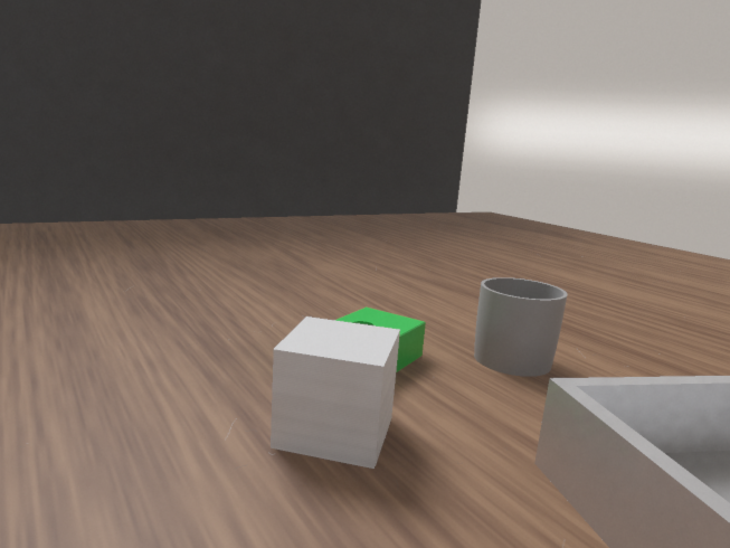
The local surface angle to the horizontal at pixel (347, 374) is 90 deg.
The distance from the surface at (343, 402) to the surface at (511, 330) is 4 inches.
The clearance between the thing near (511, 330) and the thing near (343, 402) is 3 inches.
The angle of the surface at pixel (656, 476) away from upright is 0 deg.
